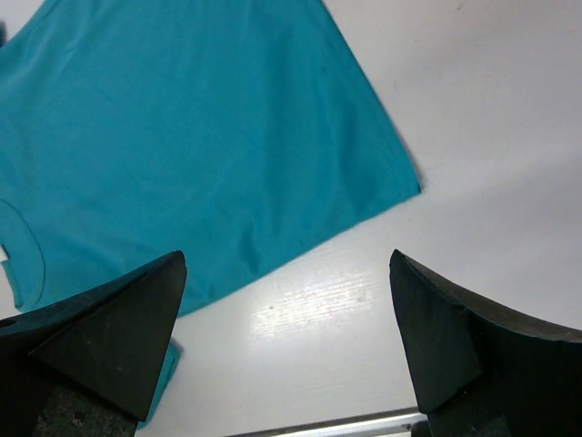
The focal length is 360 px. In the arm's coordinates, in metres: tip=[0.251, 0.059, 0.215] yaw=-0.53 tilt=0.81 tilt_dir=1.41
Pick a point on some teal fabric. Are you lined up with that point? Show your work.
Teal fabric: at (216, 131)
Spot straight below the gripper: (372, 209)
Offset right in the image ≈ -0.168 m
Offset up in the image ≈ 0.079 m
Image right, in the arm's axes = (cos(yaw), sin(yaw)) = (cos(-0.53), sin(-0.53)) = (0.863, -0.506)
Image up, in the arm's axes = (-sin(yaw), cos(yaw)) = (0.506, 0.863)
Move = offset right * image right + offset up * image up = -0.168 * (0.863, -0.506) + 0.079 * (0.506, 0.863) = (-0.105, 0.153) m
Target = tip + move = (0.251, 0.059) + (-0.105, 0.153) = (0.146, 0.212) m
Distance to move = sqrt((-0.105)^2 + 0.153^2) = 0.186 m
Lined up (within 0.02 m)? 0.186 >= 0.02, so no
